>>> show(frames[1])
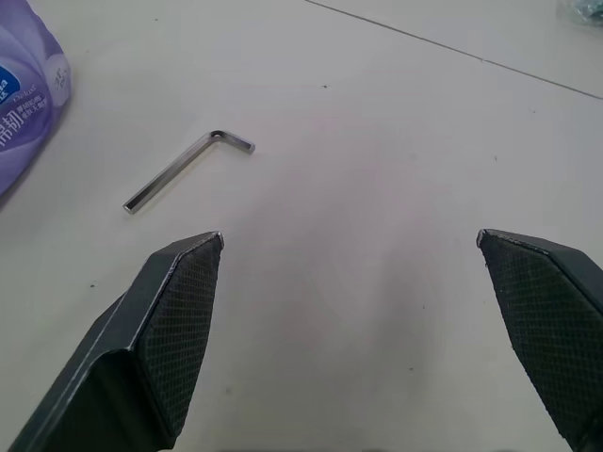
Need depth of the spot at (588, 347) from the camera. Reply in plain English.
6.3 centimeters or so.
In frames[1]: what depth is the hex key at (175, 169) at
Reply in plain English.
That's 19.3 centimeters.
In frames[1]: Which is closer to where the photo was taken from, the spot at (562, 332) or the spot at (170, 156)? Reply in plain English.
The spot at (562, 332) is in front.
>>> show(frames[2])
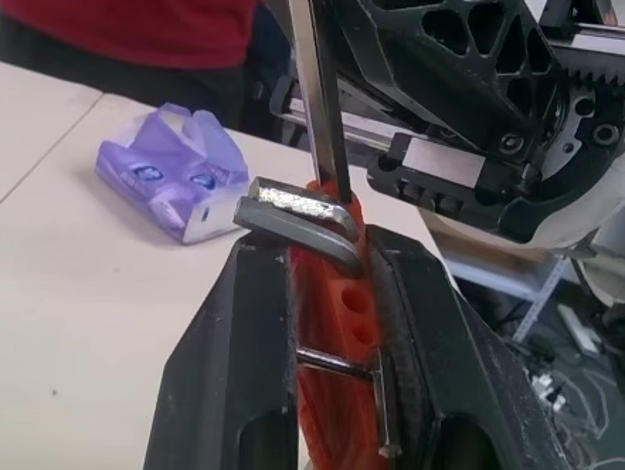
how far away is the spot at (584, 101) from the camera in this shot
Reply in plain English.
Estimated at 13.7 centimeters.
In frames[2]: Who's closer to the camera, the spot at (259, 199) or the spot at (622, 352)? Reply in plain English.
Looks like the spot at (259, 199).
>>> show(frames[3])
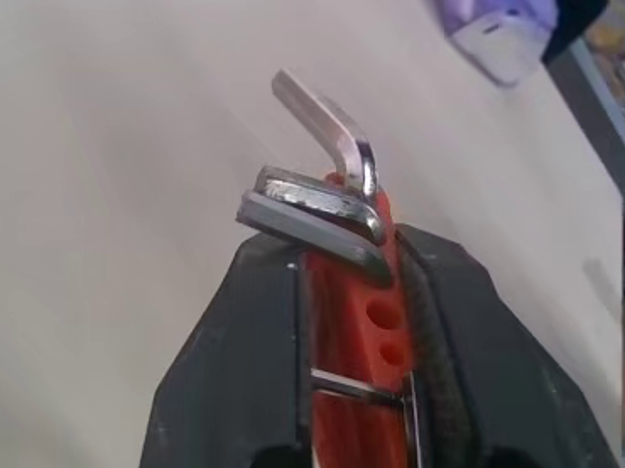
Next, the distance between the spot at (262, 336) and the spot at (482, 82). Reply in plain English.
It comes to 46.7 centimeters.
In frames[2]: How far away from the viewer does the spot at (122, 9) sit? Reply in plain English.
It's roughly 74.8 centimeters from the lens.
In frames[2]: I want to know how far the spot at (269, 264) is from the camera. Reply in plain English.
Somewhere near 7.9 centimeters.
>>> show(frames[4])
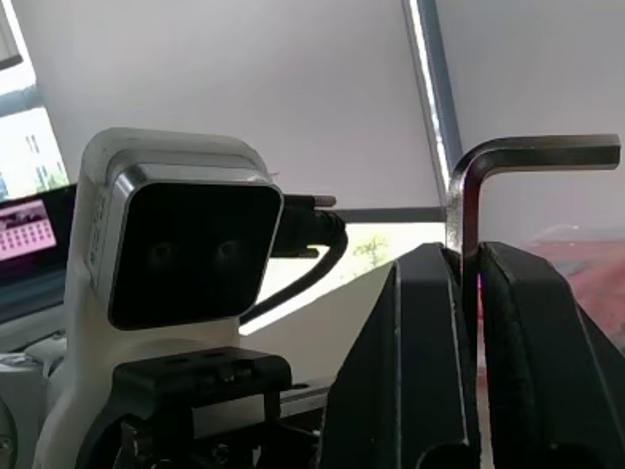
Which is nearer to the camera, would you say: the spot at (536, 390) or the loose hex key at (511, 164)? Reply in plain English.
The spot at (536, 390) is nearer the lens.
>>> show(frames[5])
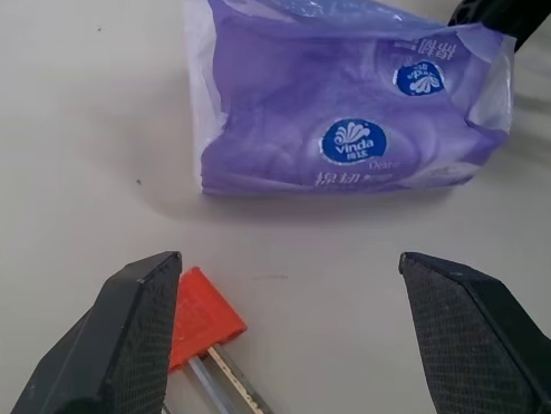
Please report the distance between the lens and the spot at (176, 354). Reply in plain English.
14.4 centimeters or so.
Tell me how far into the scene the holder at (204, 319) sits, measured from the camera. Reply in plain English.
Around 15.0 centimeters.
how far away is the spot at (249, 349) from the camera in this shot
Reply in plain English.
15.5 centimeters.
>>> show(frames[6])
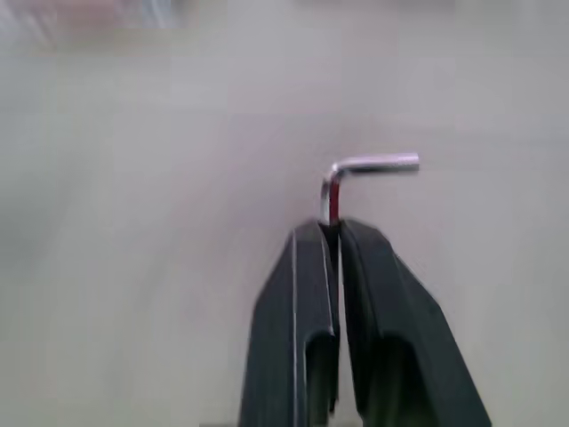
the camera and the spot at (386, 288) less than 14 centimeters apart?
yes
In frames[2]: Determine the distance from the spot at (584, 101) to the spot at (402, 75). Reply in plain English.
About 6.8 centimeters, straight-line.
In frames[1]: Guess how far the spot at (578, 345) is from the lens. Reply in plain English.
Looks like 6.5 centimeters.
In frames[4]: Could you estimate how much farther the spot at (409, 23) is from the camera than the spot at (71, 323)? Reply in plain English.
Looks like 75.5 centimeters.
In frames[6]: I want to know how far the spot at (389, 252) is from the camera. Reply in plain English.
About 7.3 centimeters from the camera.
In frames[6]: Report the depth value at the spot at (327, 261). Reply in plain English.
Depth: 7.3 centimeters.
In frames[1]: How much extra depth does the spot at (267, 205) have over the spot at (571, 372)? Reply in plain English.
11.3 centimeters behind.
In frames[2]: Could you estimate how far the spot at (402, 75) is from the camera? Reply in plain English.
9.2 centimeters from the camera.
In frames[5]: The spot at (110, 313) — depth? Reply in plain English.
Estimated at 6.8 centimeters.
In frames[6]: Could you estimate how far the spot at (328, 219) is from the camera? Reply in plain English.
About 9.4 centimeters.
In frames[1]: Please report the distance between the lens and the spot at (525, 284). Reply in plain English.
Its depth is about 8.1 centimeters.
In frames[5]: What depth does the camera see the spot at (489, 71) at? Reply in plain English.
The camera is 19.6 centimeters from the spot at (489, 71).
